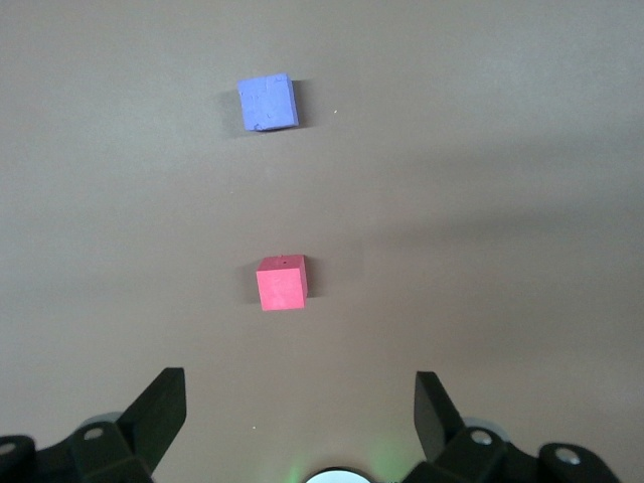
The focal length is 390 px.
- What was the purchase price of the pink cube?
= The photo cannot show this.
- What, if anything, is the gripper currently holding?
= The gripper is not holding anything, as its jaws are open and empty.
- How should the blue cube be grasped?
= It should be grasped gently by two opposite side faces so that it does not slip or rotate.
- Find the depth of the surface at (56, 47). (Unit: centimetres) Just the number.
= 51.2
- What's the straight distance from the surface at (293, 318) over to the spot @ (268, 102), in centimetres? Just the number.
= 32.0
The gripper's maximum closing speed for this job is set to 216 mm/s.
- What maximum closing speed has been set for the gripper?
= 216 mm/s
